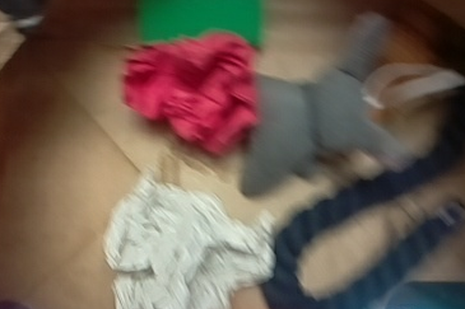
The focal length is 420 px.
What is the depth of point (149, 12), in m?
0.215
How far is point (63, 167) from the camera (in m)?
0.219
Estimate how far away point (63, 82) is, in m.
0.226
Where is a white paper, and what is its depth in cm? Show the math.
Pixel: (177, 261)
Edges: (105, 250), (235, 291)
Size in the image = sqrt((235 - 105)^2 + (291 - 250)^2) = 136 px
True size ≈ 6.2 cm
Depth = focal length * true size / size in the image = 420 * 6.2 / 136 = 19.1 cm
